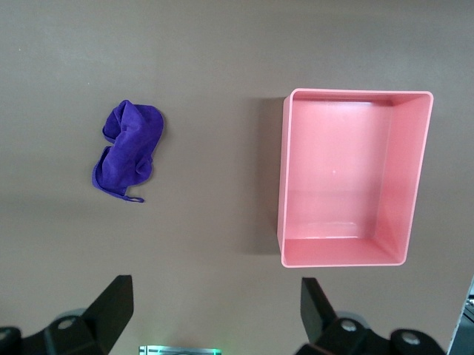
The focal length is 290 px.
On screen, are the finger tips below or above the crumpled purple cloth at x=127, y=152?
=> below
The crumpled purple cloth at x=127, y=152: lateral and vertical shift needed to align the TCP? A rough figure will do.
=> 7 in to the left; 3 in up
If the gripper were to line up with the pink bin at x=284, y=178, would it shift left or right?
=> right
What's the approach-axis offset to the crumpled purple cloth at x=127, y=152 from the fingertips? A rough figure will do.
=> ~14 in
